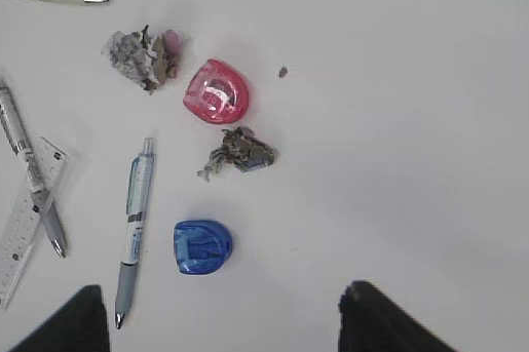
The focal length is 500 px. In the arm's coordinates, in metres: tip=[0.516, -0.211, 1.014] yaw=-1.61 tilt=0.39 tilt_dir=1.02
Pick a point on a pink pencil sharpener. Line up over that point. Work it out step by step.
Pink pencil sharpener: at (216, 98)
Going straight down, the gripper lands at: (330, 154)
Offset right in the picture ≈ -0.073 m
Offset up in the picture ≈ 0.035 m
Picture right, in the arm's axes = (cos(yaw), sin(yaw)) = (cos(-1.61), sin(-1.61)) = (-0.039, -0.999)
Picture up, in the arm's axes = (-sin(yaw), cos(yaw)) = (0.999, -0.039)
Move = offset right × picture right + offset up × picture up = -0.073 × (-0.039, -0.999) + 0.035 × (0.999, -0.039) = (0.038, 0.072) m
Goal = tip + move = (0.516, -0.211) + (0.038, 0.072) = (0.554, -0.139) m
Distance to move = √(0.038² + 0.072²) = 0.081 m
Lined up already (within 0.02 m)? 0.081 ≥ 0.02, so no
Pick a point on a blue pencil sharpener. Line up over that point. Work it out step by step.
Blue pencil sharpener: at (201, 241)
Going straight down, the gripper lands at: (330, 154)
Offset right in the picture ≈ -0.082 m
Offset up in the picture ≈ -0.063 m
Picture right, in the arm's axes = (cos(yaw), sin(yaw)) = (cos(-1.61), sin(-1.61)) = (-0.039, -0.999)
Picture up, in the arm's axes = (-sin(yaw), cos(yaw)) = (0.999, -0.039)
Move = offset right × picture right + offset up × picture up = -0.082 × (-0.039, -0.999) + (-0.063) × (0.999, -0.039) = (-0.060, 0.084) m
Goal = tip + move = (0.516, -0.211) + (-0.060, 0.084) = (0.456, -0.127) m
Distance to move = √((-0.060)² + 0.084²) = 0.103 m
Lined up already (within 0.02 m)? 0.103 ≥ 0.02, so no
